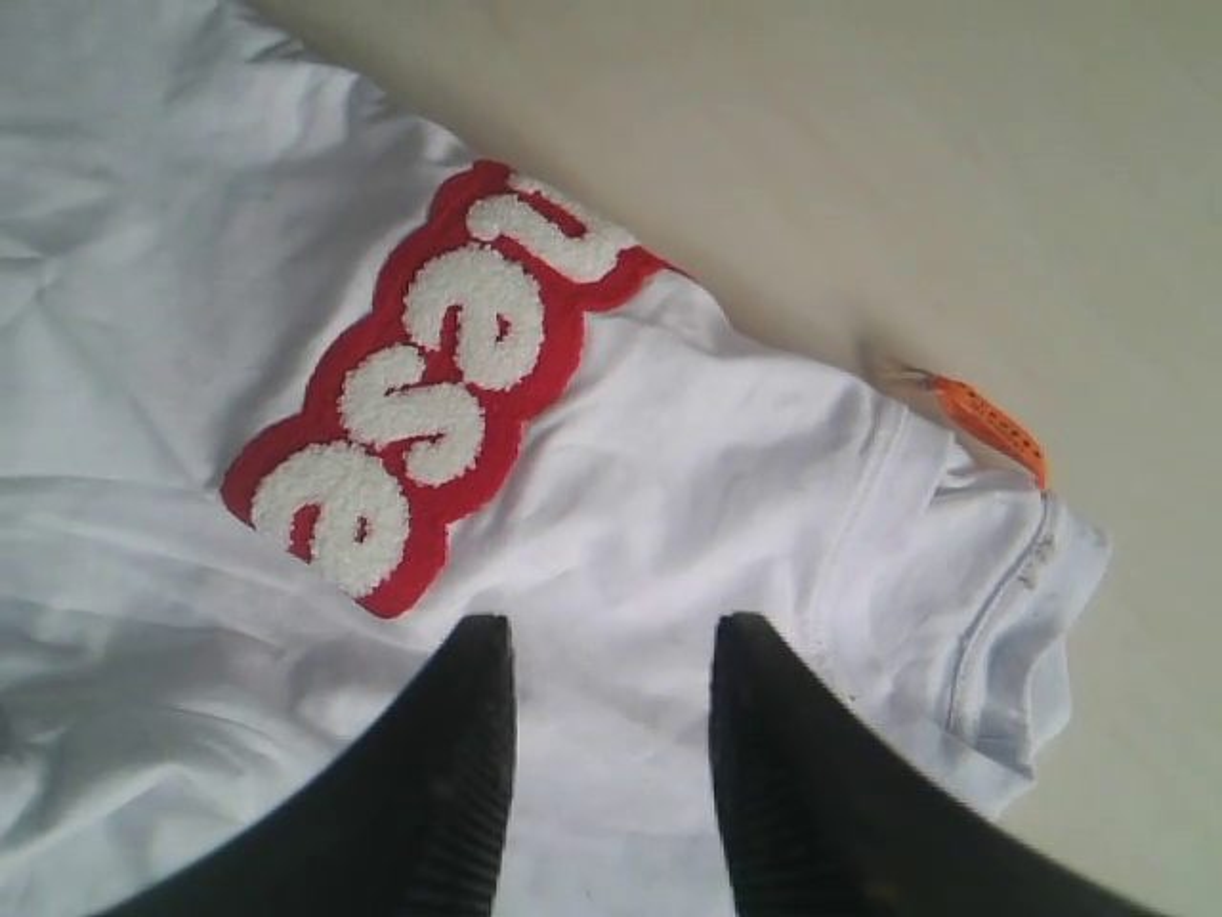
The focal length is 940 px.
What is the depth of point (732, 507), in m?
0.287
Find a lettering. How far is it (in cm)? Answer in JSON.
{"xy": [432, 375], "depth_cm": 27.7}
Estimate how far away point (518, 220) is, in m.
0.284
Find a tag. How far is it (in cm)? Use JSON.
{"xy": [993, 430], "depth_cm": 31.3}
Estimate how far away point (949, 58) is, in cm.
37.4
